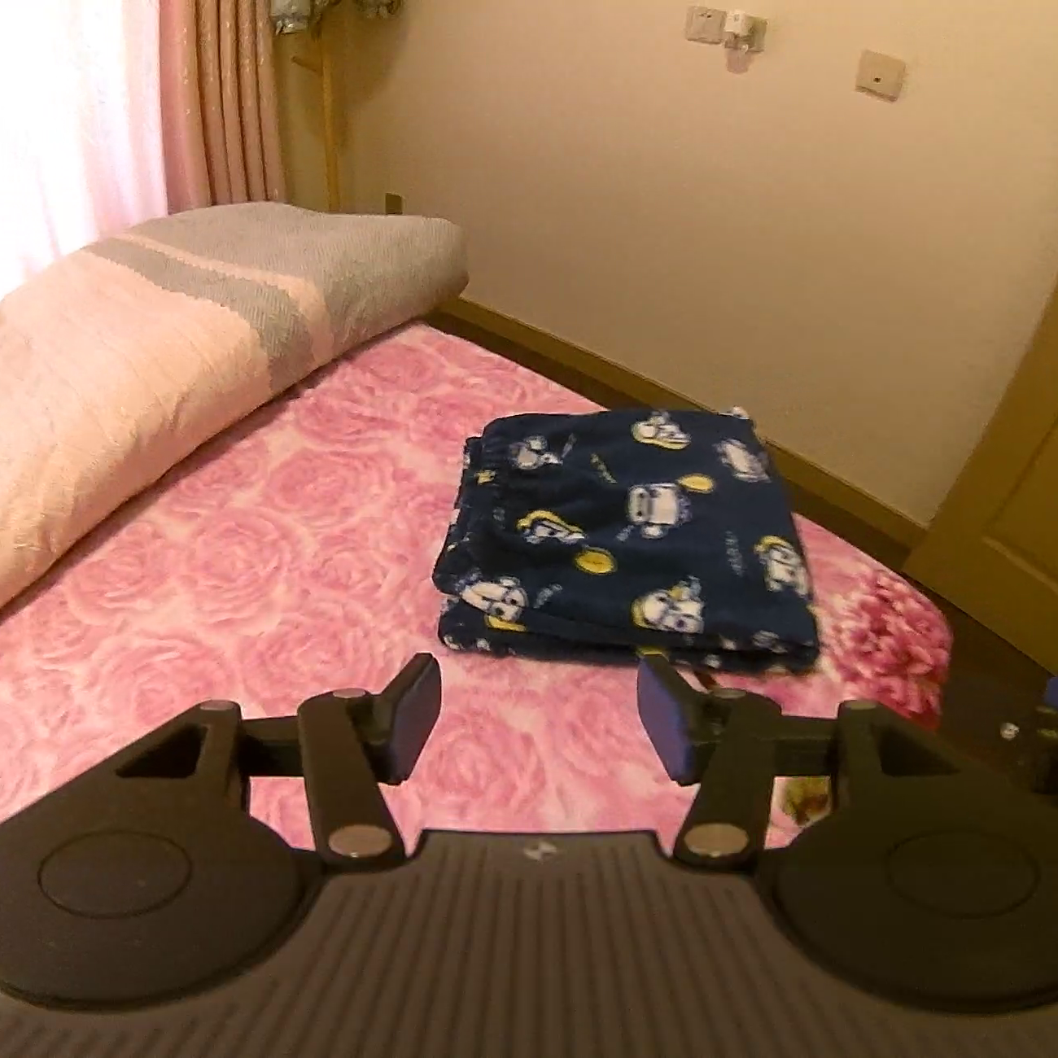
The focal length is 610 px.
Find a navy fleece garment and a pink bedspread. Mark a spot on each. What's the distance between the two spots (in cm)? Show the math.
Navy fleece garment: pixel (607, 534), depth ≈ 51.6 cm
Pink bedspread: pixel (268, 574), depth ≈ 52.0 cm
Offset in the image plane ≈ 30.9 cm
Depth offset = 52.0 − 51.6 = 0.4 cm
Straight-line distance = √(offset in the image plane² + depth offset²) = √(30.9² + 0.4²) = 30.9 cm
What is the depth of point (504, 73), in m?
1.297
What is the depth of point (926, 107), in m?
0.793
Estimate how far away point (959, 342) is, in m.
1.048
